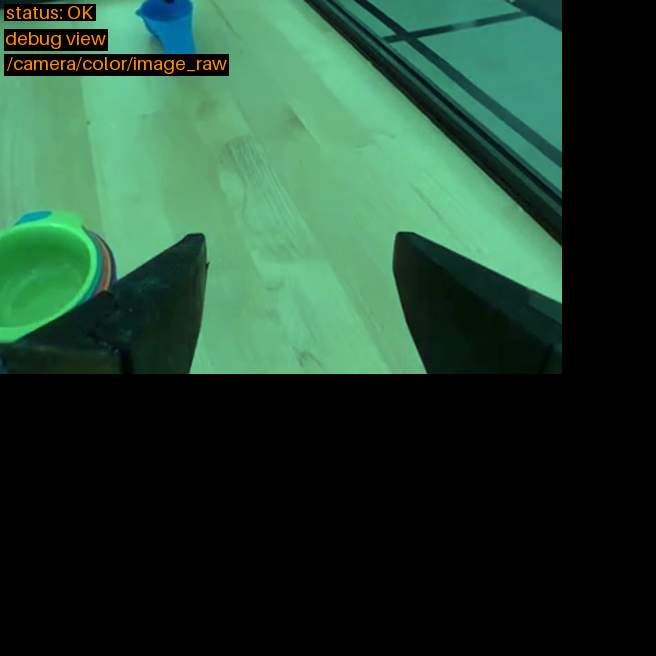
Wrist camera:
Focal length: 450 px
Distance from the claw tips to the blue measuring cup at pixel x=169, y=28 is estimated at 17.1 in.
